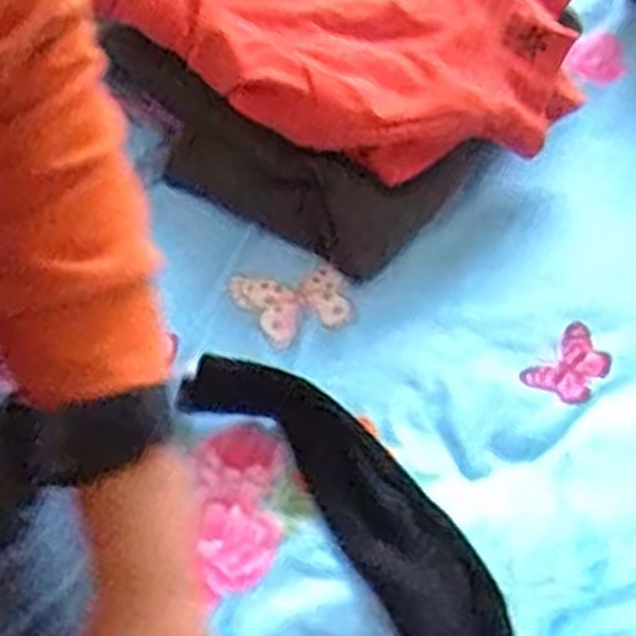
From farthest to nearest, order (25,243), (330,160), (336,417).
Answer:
(330,160), (336,417), (25,243)

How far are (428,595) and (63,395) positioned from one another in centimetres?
24.0

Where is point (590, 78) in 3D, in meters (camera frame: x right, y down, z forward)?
(0.200, -0.176, 0.755)

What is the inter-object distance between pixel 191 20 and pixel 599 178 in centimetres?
29.0

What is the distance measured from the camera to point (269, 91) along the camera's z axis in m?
0.607

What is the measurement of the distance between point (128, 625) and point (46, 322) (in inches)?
4.42

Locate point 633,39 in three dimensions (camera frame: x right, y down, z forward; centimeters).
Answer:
(24.1, -21.3, 78.7)

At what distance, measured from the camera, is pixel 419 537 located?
529 millimetres

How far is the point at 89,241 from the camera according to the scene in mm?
358

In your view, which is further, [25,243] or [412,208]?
[412,208]

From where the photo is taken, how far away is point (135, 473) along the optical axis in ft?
1.203

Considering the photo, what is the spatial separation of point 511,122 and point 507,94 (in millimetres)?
19

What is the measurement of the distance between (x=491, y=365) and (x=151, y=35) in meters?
0.298

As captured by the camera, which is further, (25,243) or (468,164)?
(468,164)

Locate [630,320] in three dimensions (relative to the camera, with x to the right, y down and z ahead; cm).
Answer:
(19.0, 0.1, 63.5)

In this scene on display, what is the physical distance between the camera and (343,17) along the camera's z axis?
0.649 m

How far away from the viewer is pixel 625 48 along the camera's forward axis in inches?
30.51

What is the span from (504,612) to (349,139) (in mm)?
276

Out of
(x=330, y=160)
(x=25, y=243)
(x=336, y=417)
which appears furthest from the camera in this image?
(x=330, y=160)

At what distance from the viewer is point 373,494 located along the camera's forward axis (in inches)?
21.16

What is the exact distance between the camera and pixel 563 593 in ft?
1.736

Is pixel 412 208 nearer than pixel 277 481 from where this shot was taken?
No

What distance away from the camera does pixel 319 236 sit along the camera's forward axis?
2.104ft
